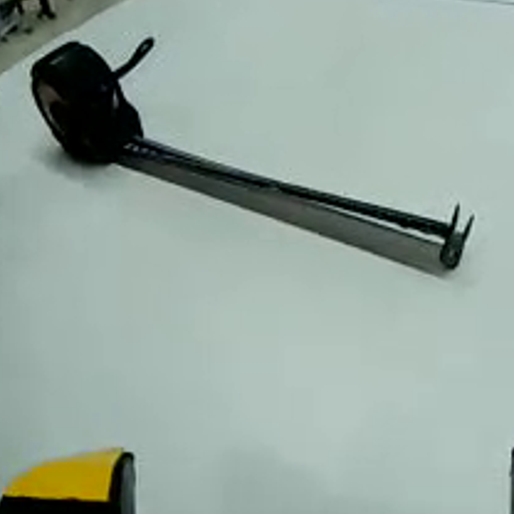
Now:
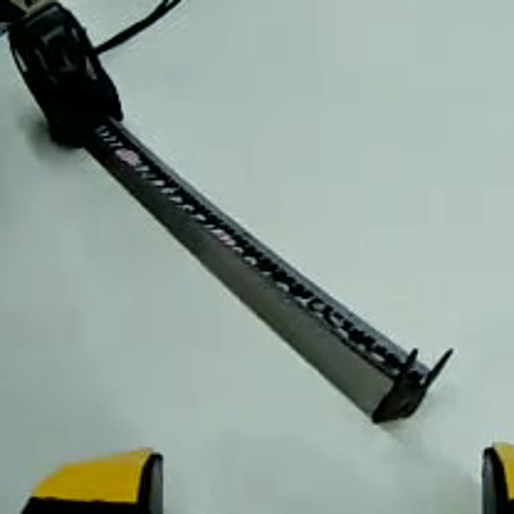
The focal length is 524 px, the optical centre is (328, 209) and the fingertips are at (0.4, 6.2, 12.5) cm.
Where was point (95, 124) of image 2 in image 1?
[123, 142]
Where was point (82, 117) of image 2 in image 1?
[109, 137]
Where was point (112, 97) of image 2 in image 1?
[133, 118]
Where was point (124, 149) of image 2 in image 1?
[158, 159]
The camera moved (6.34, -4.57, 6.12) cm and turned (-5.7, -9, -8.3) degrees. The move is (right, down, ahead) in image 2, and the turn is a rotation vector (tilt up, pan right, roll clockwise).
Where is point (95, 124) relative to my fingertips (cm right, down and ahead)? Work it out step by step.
Match in image 1: (123, 142)
Lens distortion: large, but it has little effect on this depth
With the camera's turn undone = (123, 142) rotated by (5.7, 9, 8.3) degrees = (225, 70)
Parallax in x = 225 - 95 = 130 px
Pixels from centre = 225 - 328 = -103 px
Depth = (focal length * move right - pixels from centre * move ahead) / parallax = (524 * 6.34 - (-103) * 6.12) / 130 = (3322.16 - (-630.36)) / 130 = 3952.52 / 130 = 30.4 cm
Right of the camera ≈ -14.7 cm
Down from the camera ≈ -5.3 cm
From the fingertips = (right, down, depth) - fingertips = (-14.7, -5.3, 30.4) - (0.4, 6.2, 12.5) = (-15.1, -11.5, 17.9) cm
Between the fingers? no
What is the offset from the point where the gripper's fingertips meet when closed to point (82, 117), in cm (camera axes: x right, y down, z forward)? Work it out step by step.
Match in image 1: (109, 137)
Lens distortion: large, but it has little effect on this depth
With the camera's turn undone = (109, 137) rotated by (5.7, 9, 8.3) degrees = (212, 64)
Parallax in x = 212 - 82 = 130 px
Pixels from centre = 212 - 328 = -116 px
Depth = (focal length * move right - pixels from centre * move ahead) / parallax = (524 * 6.34 - (-116) * 6.12) / 130 = (3322.16 - (-709.92)) / 130 = 4032.08 / 130 = 31.0 cm
Right of the camera ≈ -15.9 cm
Down from the camera ≈ -6.0 cm
From the fingertips = (right, down, depth) - fingertips = (-15.9, -6.0, 31.0) - (0.4, 6.2, 12.5) = (-16.3, -12.2, 18.5) cm
Between the fingers? no
